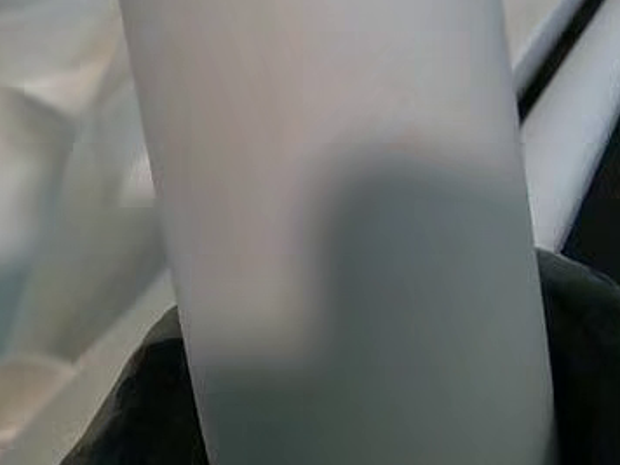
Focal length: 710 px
**Question:** If I'm looking through this camera, how far away is pixel <359, 187>?
**Answer:** Pixel <359, 187> has a depth from the camera of 2.3in.

**Question:** What is the depth value of pixel <479, 138>?
**Answer:** The distance between the lens and pixel <479, 138> is 2.4in.

**Question:** dist pixel <246, 239> to pixel <385, 180>?
**Answer:** Taking depth into account, pixel <246, 239> and pixel <385, 180> are 0.5in apart.

**Question:** How far away does pixel <582, 298> sit from the point where this was shot?
**Answer:** The picture puts pixel <582, 298> at a depth of 2.7in.

